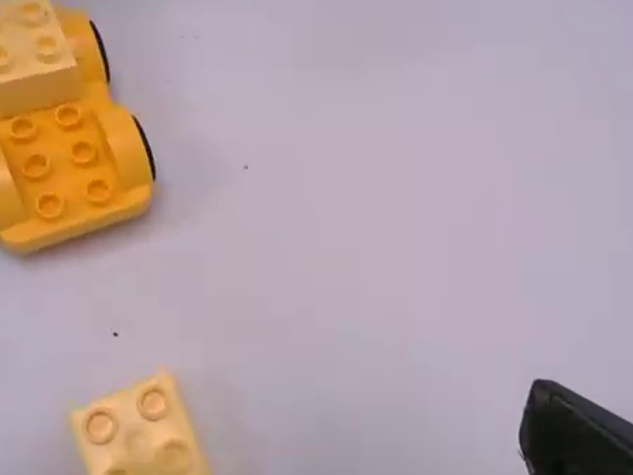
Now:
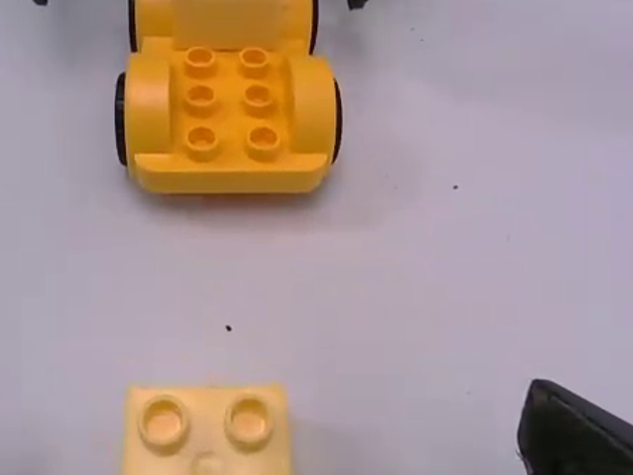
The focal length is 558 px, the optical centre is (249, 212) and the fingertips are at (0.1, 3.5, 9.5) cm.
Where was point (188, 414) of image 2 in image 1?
[113, 412]
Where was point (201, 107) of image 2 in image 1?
[39, 175]
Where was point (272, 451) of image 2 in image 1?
[174, 414]
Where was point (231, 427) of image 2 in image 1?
[143, 410]
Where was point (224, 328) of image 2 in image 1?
[112, 335]
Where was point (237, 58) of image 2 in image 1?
[53, 118]
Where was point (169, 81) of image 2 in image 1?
[5, 160]
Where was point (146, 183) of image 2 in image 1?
[14, 248]
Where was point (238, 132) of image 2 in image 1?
[76, 189]
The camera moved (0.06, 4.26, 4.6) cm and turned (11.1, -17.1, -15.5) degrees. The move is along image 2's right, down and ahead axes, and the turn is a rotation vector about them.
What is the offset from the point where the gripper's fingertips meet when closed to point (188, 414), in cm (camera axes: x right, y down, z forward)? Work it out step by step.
Same point in image 1: (113, 412)
Lens distortion: small
With the camera's turn undone = (113, 412) rotated by (-11.1, 17.1, 15.5) degrees = (211, 507)
Disparity in y = 507 − 414 = 93 px
Pixels from centre = 507 − 212 = 295 px
Depth = (focal length × move down − pixels from centre × move ahead) ÷ disparity = (558 × 4.26 − 295 × 4.6) ÷ 93 = (2377.08 − 1357) ÷ 93 = 1020.08 ÷ 93 = 11.0 cm
Right of the camera = (x − centre x) × depth ÷ focal length = (188 − 249) × 11.0 ÷ 558 = -1.2 cm
Down from the camera = (y − centre y) × depth ÷ focal length = (414 − 212) × 11.0 ÷ 558 = 4.0 cm
From the fingertips = (right, down, depth) − fingertips = (-1.2, 4.0, 11.0) − (0.1, 3.5, 9.5) = (-1.3, 0.5, 1.5) cm
Between the fingers? maybe
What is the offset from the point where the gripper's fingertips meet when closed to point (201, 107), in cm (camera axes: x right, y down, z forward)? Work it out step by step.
Same point in image 1: (39, 175)
Lens distortion: small
With the camera's turn undone = (39, 175) rotated by (-11.1, 17.1, 15.5) degrees = (215, 252)
Disparity in y = 252 − 107 = 145 px
Pixels from centre = 252 − 212 = 40 px
Depth = (focal length × move down − pixels from centre × move ahead) ÷ disparity = (558 × 4.26 − 40 × 4.6) ÷ 145 = (2377.08 − 184) ÷ 145 = 2193.08 ÷ 145 = 15.1 cm
Right of the camera = (x − centre x) × depth ÷ focal length = (201 − 249) × 15.1 ÷ 558 = -1.3 cm
Down from the camera = (y − centre y) × depth ÷ focal length = (107 − 212) × 15.1 ÷ 558 = -2.8 cm
From the fingertips = (right, down, depth) − fingertips = (-1.3, -2.8, 15.1) − (0.1, 3.5, 9.5) = (-1.4, -6.3, 5.6) cm
Between the fingers? no
